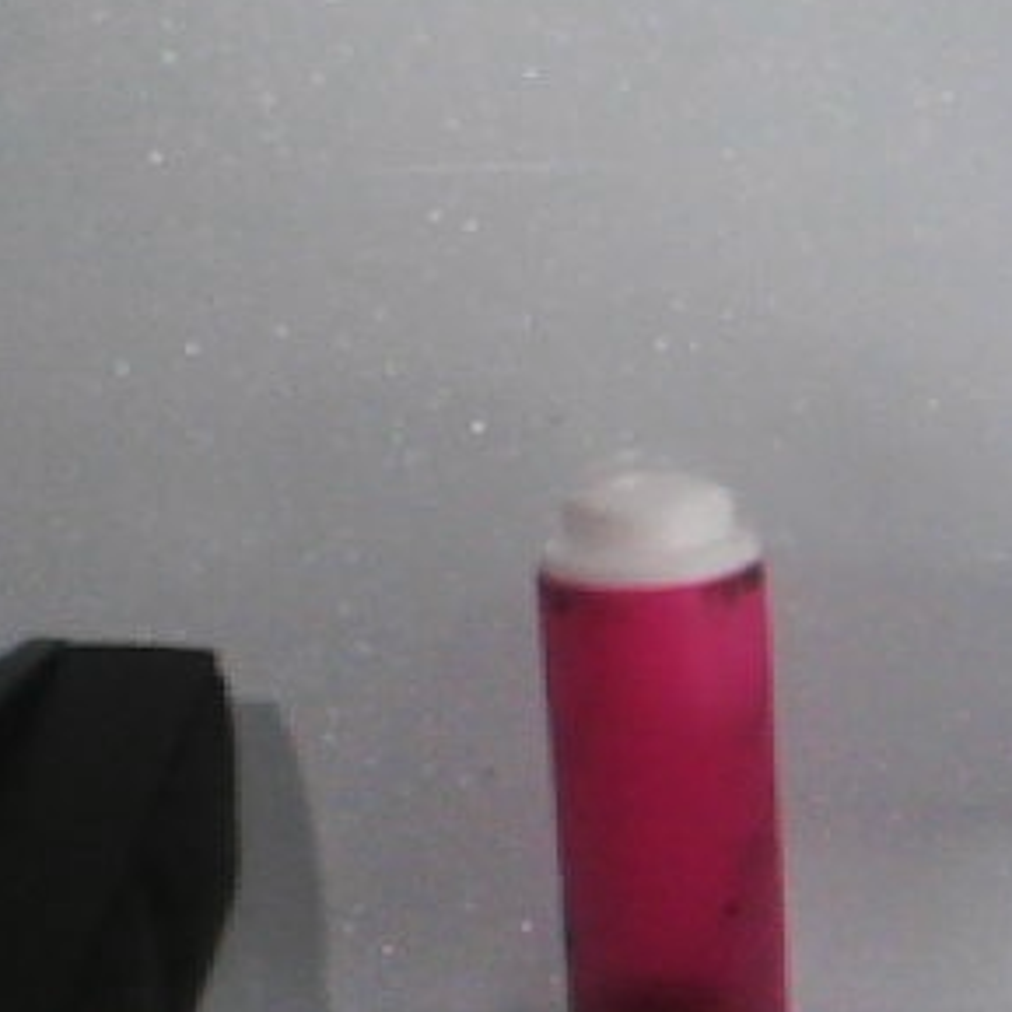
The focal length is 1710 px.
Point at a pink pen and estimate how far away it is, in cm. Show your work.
Location: (649, 586)
Edge pixels: (563, 904), (784, 892)
Size in the image = √((784 - 563)² + (904 - 892)²) = 221 px
Actual size ≈ 1.5 cm
Distance = focal length × actual size / size in the image = 1710 × 1.5 / 221 = 11.6 cm
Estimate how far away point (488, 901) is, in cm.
12.7
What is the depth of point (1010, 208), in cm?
12.3
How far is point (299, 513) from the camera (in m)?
0.12
